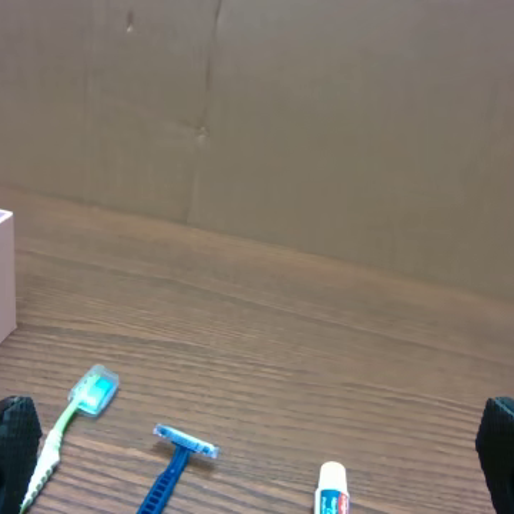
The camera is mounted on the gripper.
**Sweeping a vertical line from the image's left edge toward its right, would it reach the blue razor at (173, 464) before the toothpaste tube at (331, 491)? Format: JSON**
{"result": "yes"}

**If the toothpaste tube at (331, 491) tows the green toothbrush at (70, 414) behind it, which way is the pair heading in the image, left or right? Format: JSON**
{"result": "right"}

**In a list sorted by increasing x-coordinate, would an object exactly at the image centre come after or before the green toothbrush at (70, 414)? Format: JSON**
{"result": "after"}

